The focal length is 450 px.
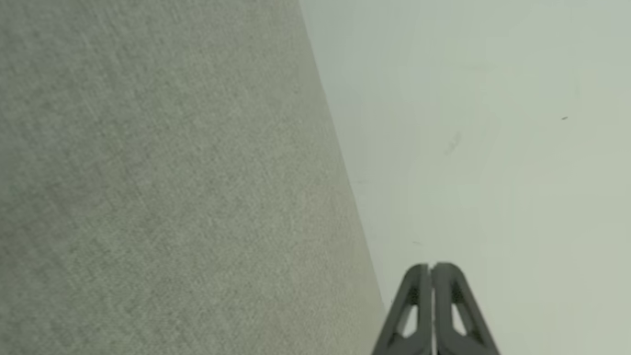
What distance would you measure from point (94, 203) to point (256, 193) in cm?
9.2

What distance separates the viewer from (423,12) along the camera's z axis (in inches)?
19.03

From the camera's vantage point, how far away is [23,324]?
0.129m

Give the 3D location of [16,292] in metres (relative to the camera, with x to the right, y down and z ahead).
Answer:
(-0.074, 0.029, 0.129)

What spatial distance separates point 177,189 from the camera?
185mm

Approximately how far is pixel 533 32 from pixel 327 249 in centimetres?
32.9

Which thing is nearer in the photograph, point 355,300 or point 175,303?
point 175,303

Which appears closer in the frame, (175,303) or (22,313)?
(22,313)

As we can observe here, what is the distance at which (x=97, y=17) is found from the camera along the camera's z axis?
0.538ft

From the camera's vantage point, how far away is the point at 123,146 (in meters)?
0.165

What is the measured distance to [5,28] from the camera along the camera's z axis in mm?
137

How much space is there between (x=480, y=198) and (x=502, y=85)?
0.138 m

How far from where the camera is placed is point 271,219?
0.247 m

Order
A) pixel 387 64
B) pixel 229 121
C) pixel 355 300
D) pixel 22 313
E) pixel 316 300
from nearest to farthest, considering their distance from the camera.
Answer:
1. pixel 22 313
2. pixel 229 121
3. pixel 316 300
4. pixel 355 300
5. pixel 387 64

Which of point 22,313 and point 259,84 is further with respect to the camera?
point 259,84

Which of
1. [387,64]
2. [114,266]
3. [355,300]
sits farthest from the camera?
[387,64]

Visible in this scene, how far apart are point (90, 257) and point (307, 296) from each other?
0.481 ft

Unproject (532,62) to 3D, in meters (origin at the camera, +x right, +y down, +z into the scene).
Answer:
(0.230, -0.125, 0.463)

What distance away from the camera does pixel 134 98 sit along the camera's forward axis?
0.173 meters

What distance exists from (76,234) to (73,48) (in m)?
0.055

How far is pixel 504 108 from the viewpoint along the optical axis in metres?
0.487

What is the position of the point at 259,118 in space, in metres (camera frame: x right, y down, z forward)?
(-0.028, -0.030, 0.250)

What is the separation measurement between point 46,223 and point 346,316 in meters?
0.235
